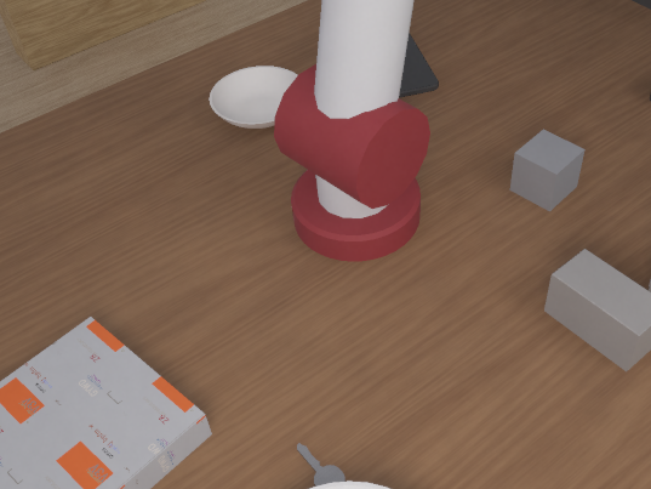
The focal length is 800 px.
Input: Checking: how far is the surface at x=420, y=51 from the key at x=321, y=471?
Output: ~57.0 cm.
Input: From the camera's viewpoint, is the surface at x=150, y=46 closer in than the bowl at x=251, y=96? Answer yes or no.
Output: No.
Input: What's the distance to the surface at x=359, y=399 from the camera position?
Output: ~65.4 cm.
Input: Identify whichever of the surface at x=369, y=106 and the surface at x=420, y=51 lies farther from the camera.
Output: The surface at x=420, y=51.
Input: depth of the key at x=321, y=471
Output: ~60.8 cm.
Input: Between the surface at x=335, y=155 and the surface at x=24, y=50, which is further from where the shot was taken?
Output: The surface at x=24, y=50.
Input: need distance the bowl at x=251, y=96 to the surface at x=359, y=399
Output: ~43.7 cm.
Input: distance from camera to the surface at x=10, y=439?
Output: ~61.9 cm.
